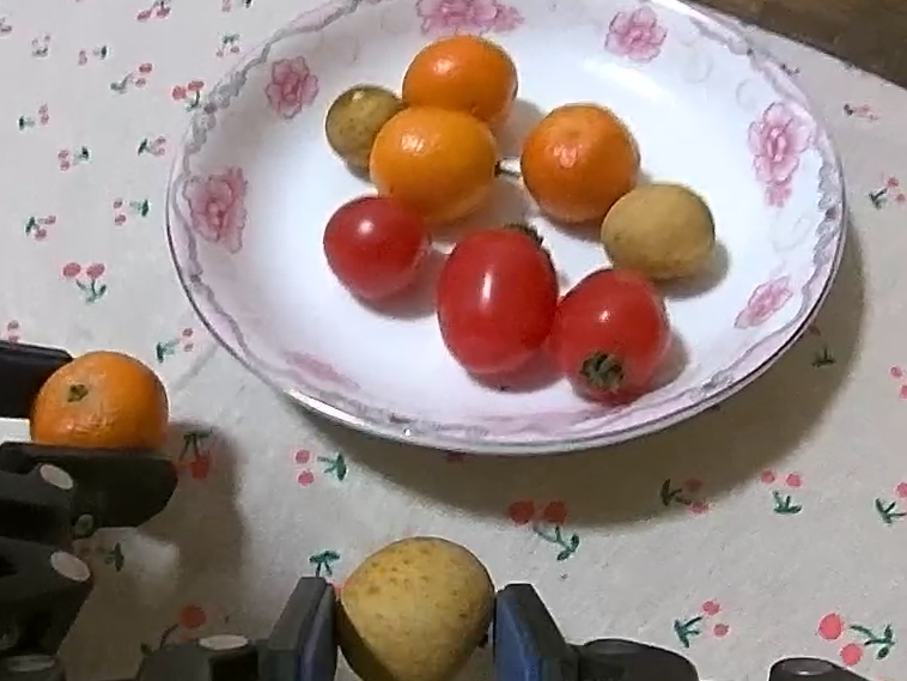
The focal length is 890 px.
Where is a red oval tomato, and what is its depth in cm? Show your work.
Pixel: (372, 236)
Edges: (339, 208), (412, 281)
Size in pixels = √((412 − 339)² + (281 − 208)²) = 103 px
Real size ≈ 2.7 cm
Depth = focal length × real size / size in pixels = 890 × 2.7 / 103 = 23.3 cm
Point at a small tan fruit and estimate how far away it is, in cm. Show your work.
Pixel: (412, 614)
Edges: (362, 679), (460, 547)
Size in pixels = √((460 − 362)² + (679 − 547)²) = 164 px
Real size ≈ 2.7 cm
Depth = focal length × real size / size in pixels = 890 × 2.7 / 164 = 14.7 cm
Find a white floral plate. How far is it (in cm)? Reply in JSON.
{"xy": [717, 117], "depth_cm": 25.7}
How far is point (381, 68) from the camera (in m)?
0.284
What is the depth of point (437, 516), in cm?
21.6
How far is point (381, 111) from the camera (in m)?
0.250
